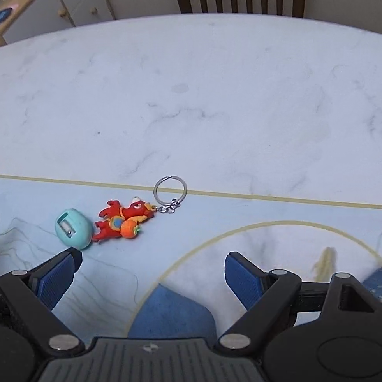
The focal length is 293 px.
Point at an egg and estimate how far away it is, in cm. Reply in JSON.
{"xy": [73, 229], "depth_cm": 24.4}
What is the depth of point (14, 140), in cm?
35.2
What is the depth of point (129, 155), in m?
0.291
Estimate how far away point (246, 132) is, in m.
0.270
